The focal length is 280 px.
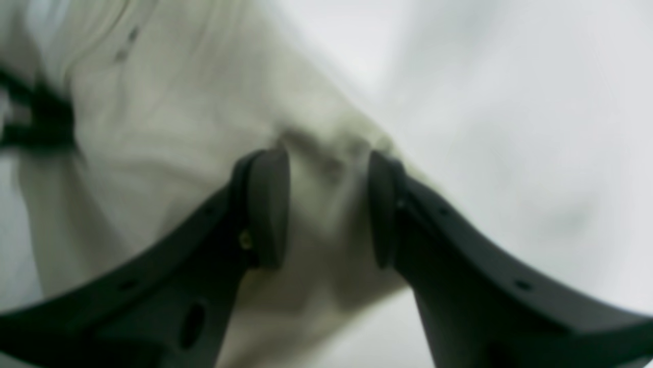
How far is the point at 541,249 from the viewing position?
153 mm

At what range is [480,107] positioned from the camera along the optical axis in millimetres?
154

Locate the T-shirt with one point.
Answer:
(178,127)

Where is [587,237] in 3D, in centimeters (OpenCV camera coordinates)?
(14.1, 2.9, 15.0)

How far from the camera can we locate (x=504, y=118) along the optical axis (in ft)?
0.501

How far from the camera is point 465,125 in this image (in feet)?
0.509

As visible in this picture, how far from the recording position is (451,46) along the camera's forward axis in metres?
0.152

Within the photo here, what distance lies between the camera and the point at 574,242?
15.1 centimetres

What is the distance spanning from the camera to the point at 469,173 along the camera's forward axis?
15.6cm

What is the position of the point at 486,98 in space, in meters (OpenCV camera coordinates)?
(0.087, -0.047, 0.153)

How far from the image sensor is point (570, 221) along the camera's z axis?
151 millimetres
